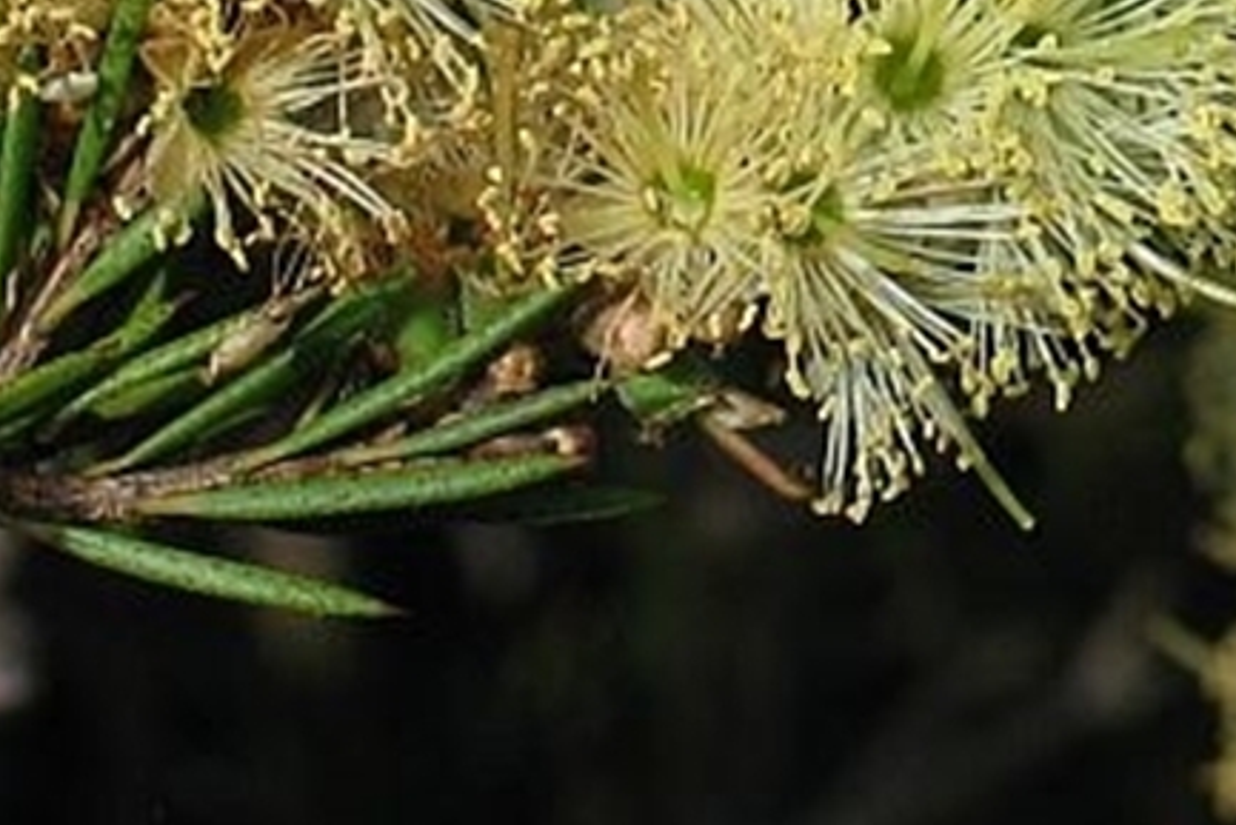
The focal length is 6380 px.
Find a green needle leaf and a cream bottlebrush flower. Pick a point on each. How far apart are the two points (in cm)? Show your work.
Green needle leaf: at (209, 572), depth ≈ 20.7 cm
Cream bottlebrush flower: at (934, 81), depth ≈ 21.9 cm
Offset in the image plane ≈ 2.8 cm
Depth offset = 21.9 - 20.7 = 1.2 cm
Total distance = sqrt(offset in the image plane^2 + depth offset^2) = sqrt(2.8^2 + 1.2^2) = 3.0 cm
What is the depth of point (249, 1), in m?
0.21
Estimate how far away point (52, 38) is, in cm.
21.5
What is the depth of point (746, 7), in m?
0.22
